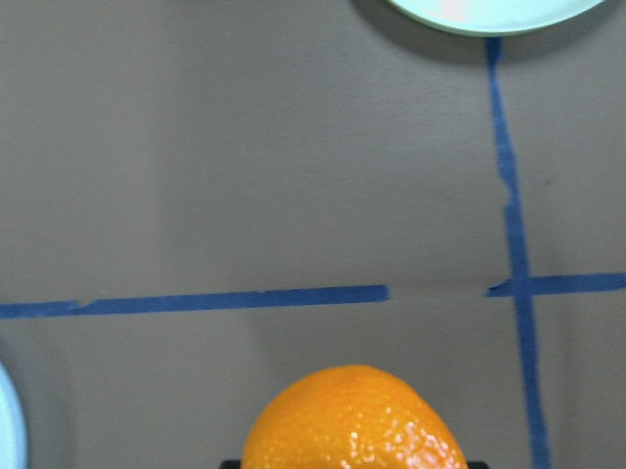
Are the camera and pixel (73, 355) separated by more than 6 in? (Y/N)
Y.
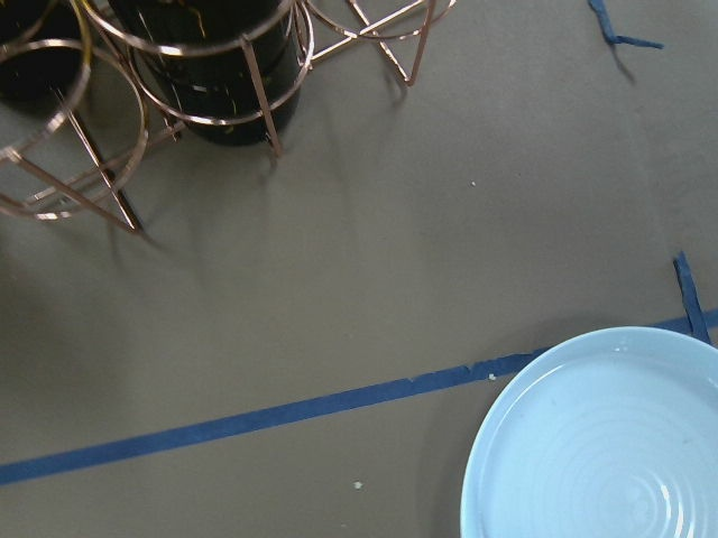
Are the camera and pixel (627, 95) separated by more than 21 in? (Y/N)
N.
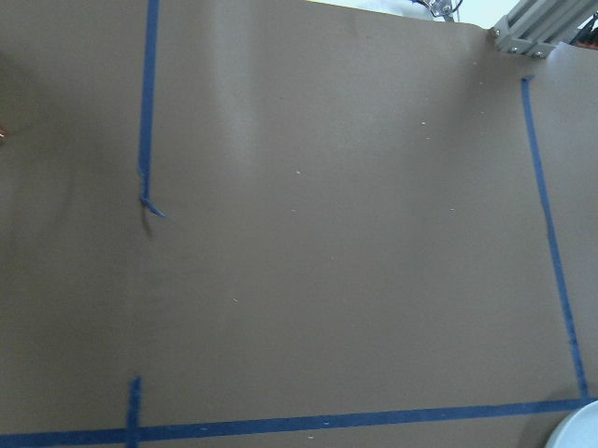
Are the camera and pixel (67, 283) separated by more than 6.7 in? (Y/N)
Y.
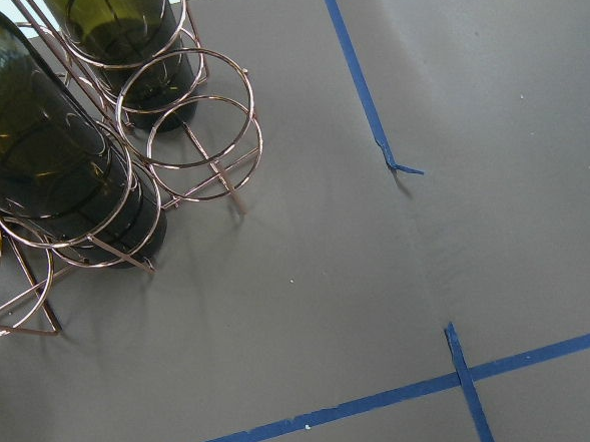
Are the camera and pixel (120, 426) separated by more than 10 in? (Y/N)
Y.
